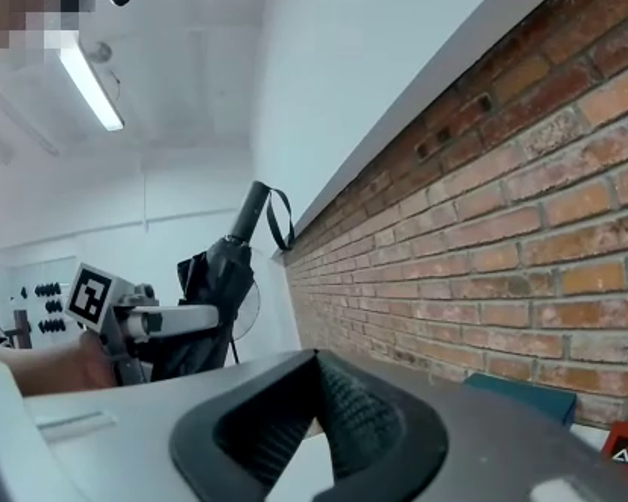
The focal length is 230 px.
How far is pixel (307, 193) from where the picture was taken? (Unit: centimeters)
100.0 cm
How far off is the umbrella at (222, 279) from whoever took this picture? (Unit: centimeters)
24.8 cm
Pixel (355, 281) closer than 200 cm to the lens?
Yes
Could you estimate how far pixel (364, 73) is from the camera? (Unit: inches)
17.4 in
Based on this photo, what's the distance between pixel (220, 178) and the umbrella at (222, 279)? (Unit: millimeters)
2956 mm
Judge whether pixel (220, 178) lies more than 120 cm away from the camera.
Yes
